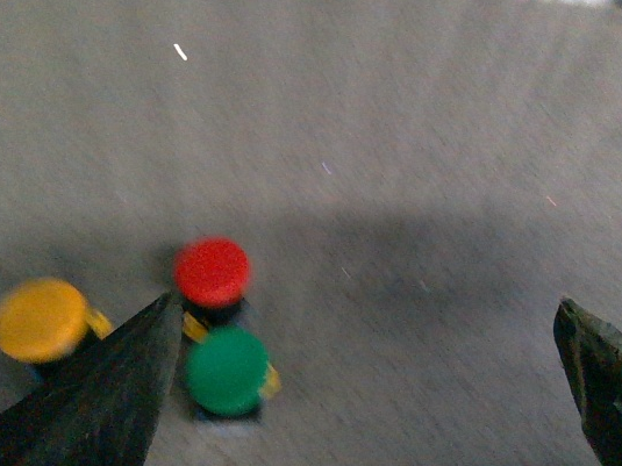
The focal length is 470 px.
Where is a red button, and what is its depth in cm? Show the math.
Location: (214, 271)
Edge pixels: (173, 273), (250, 273)
Size in the image = 250 - 173 = 77 px
Real size ≈ 4.0 cm
Distance from the camera = focal length · real size / size in the image = 470 · 4.0 / 77 = 24.4 cm
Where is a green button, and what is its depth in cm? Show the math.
Location: (228, 370)
Edge pixels: (215, 415), (237, 327)
Size in the image = √((237 - 215)² + (415 - 327)²) = 91 px
Real size ≈ 4.3 cm
Distance from the camera = focal length · real size / size in the image = 470 · 4.3 / 91 = 22.2 cm
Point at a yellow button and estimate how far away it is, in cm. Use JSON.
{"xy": [40, 320], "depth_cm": 20.6}
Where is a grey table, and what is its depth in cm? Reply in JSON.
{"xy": [417, 162], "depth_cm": 44.7}
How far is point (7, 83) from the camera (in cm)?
46.1
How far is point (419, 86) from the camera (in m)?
0.534
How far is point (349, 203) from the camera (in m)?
0.398
